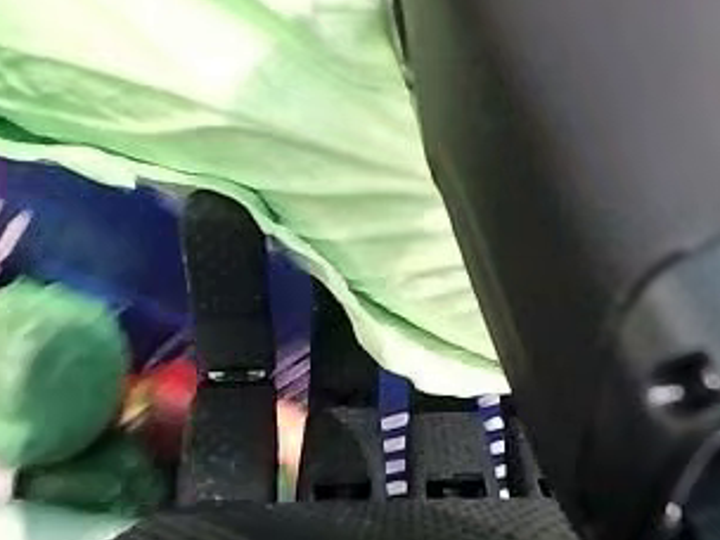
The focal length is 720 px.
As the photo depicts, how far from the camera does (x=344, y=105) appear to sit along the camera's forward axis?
13.0cm

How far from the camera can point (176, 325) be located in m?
0.442

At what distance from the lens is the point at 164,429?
1.450ft

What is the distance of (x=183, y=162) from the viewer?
144 mm

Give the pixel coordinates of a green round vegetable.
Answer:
(24,377)

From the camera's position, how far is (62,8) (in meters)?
0.134

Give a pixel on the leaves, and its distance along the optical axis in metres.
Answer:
(162, 50), 0.134 metres

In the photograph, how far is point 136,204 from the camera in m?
0.380

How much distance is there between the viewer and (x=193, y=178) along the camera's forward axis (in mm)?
144

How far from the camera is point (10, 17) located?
13.5 centimetres
